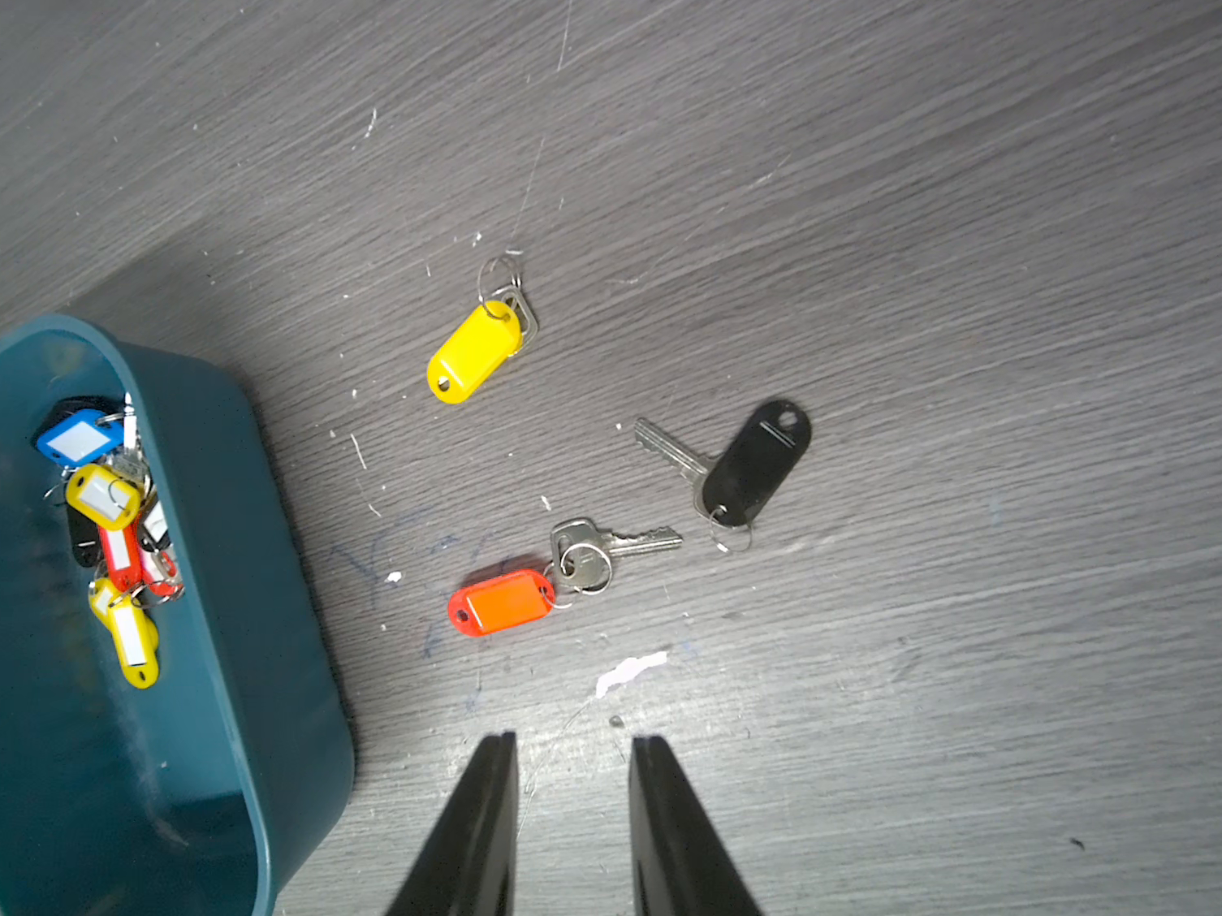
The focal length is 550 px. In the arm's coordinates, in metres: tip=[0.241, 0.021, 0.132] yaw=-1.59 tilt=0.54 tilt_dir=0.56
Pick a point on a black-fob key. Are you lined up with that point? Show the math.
Black-fob key: at (756, 466)
Going straight down, the gripper lands at: (693, 580)
Gap right in the picture: about 0.023 m
Gap up in the picture: about 0.042 m
Picture right, in the arm's axes = (cos(yaw), sin(yaw)) = (cos(-1.59), sin(-1.59)) = (-0.019, -1.000)
Picture up, in the arm's axes = (-sin(yaw), cos(yaw)) = (1.000, -0.019)
Move = gap right * picture right + gap up * picture up = 0.023 * (-0.019, -1.000) + 0.042 * (1.000, -0.019) = (0.042, -0.024) m
Target = tip + move = (0.241, 0.021) + (0.042, -0.024) = (0.283, -0.003) m
Distance to move = sqrt(0.042^2 + (-0.024)^2) = 0.048 m
Lined up (within 0.02 m)? 0.048 >= 0.02, so no
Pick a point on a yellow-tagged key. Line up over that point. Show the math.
Yellow-tagged key: at (472, 350)
Going straight down, the gripper lands at: (693, 580)
Gap right in the picture: about -0.090 m
Gap up in the picture: about 0.085 m
Picture right, in the arm's axes = (cos(yaw), sin(yaw)) = (cos(-1.59), sin(-1.59)) = (-0.019, -1.000)
Picture up, in the arm's axes = (-sin(yaw), cos(yaw)) = (1.000, -0.019)
Move = gap right * picture right + gap up * picture up = -0.090 * (-0.019, -1.000) + 0.085 * (1.000, -0.019) = (0.087, 0.088) m
Target = tip + move = (0.241, 0.021) + (0.087, 0.088) = (0.328, 0.109) m
Distance to move = sqrt(0.087^2 + 0.088^2) = 0.124 m
Lined up to begin with (within 0.02 m)? 0.124 >= 0.02, so no
